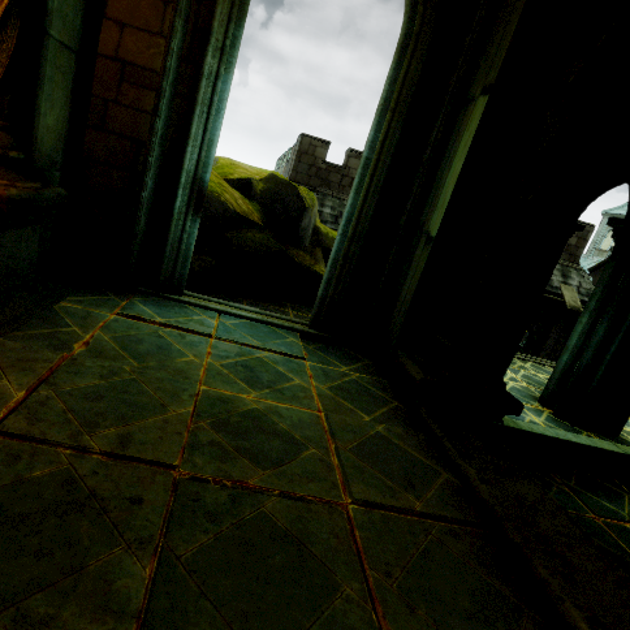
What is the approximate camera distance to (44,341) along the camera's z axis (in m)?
3.37

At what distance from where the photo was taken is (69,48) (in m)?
3.93

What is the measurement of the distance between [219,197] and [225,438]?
6064 millimetres

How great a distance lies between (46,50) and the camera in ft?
11.6

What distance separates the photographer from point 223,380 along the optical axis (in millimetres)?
3741

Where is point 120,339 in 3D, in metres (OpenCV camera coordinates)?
(-1.88, 0.23, 3.85)

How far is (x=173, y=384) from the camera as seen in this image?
3.33 metres

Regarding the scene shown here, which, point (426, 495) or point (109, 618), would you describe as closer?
point (109, 618)

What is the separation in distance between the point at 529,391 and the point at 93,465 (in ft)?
26.2

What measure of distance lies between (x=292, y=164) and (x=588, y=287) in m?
15.1

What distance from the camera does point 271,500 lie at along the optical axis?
8.45 ft

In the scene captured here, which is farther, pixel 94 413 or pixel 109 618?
pixel 94 413

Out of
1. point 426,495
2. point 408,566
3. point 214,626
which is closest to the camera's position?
point 214,626

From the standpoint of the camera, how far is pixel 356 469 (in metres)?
3.07

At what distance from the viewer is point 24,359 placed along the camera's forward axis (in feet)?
9.70

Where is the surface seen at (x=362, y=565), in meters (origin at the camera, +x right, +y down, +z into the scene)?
(0.24, 1.36, 2.34)

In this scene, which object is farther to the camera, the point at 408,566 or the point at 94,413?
the point at 94,413

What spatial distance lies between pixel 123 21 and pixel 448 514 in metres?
5.45

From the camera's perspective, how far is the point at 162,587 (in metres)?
1.84

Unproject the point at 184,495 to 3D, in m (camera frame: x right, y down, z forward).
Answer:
(-0.77, 1.04, 2.37)

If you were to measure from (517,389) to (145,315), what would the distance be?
6832 mm

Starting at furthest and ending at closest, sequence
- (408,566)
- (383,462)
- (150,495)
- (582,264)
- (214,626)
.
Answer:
(582,264) → (383,462) → (408,566) → (150,495) → (214,626)

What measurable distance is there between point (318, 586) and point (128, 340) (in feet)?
9.04
